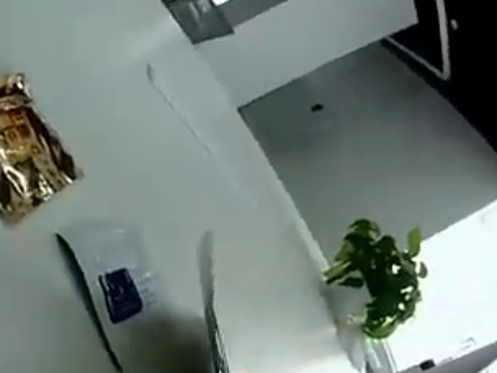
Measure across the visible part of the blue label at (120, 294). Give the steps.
Actual size ≈ 2.4 cm
Edge pixels: (112, 270), (128, 318)
Size in pixels = √((128 − 112)² + (318 − 270)²) = 51 px
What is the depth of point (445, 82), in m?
2.831
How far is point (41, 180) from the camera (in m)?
0.136
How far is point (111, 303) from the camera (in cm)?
14.4
